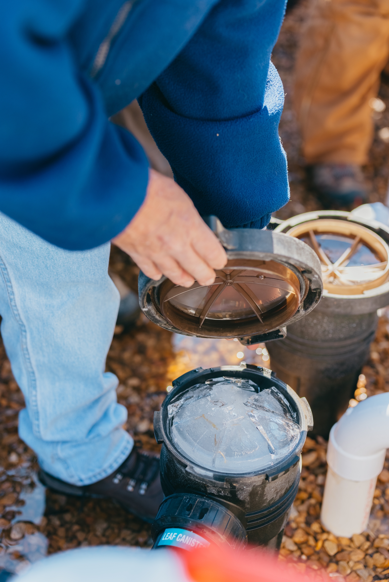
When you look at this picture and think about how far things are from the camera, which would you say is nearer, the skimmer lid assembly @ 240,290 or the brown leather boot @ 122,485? the skimmer lid assembly
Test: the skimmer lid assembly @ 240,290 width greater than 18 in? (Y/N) N
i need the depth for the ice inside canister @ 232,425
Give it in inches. about 31.0 in
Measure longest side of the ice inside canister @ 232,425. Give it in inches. about 5.7 in
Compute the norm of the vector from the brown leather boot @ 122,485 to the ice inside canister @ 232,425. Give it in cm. about 27.9 cm
